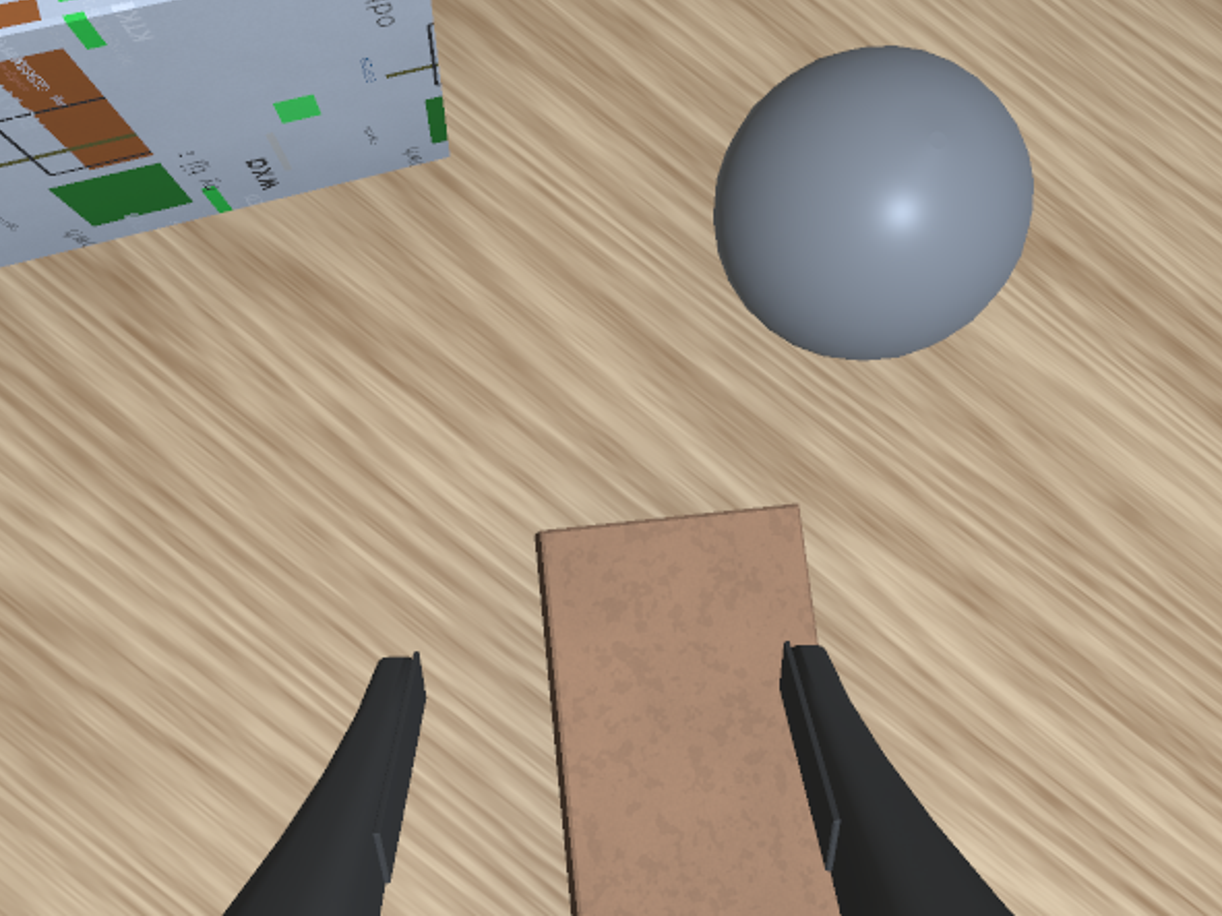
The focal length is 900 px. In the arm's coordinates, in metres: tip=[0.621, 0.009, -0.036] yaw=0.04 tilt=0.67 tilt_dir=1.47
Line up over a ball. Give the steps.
Ball: pixel (873, 203)
Going straight down, the gripper lands at: (580, 646)
Gap right in the picture ≈ 0.059 m
Gap up in the picture ≈ 0.087 m
Picture right, in the arm's axes = (cos(yaw), sin(yaw)) = (cos(0.04), sin(0.04)) = (0.999, 0.040)
Picture up, in the arm's axes = (-sin(yaw), cos(yaw)) = (-0.040, 0.999)
Move = gap right × picture right + gap up × picture up = 0.059 × (0.999, 0.040) + 0.087 × (-0.040, 0.999) = (0.055, 0.089) m
Target = tip + move = (0.621, 0.009) + (0.055, 0.089) = (0.676, 0.098) m
Distance to move = √(0.055² + 0.089²) = 0.105 m
Lined up before moving (within 0.02 m)? 0.105 ≥ 0.02, so no
